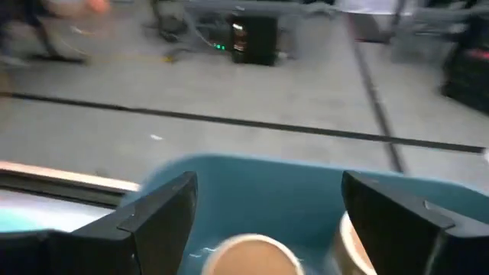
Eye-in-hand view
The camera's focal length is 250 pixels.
<question>Report the horizontal and vertical correction that brings the gripper in line with the tan lid at x=250, y=253.
A: left by 1.0 centimetres, then down by 6.8 centimetres
B: left by 1.0 centimetres, then up by 6.8 centimetres</question>
<answer>A</answer>
<question>Distance from the jaw tips to the tan lid at x=250, y=253 along the approach axis? In cm, please.</question>
<answer>2.5 centimetres.</answer>
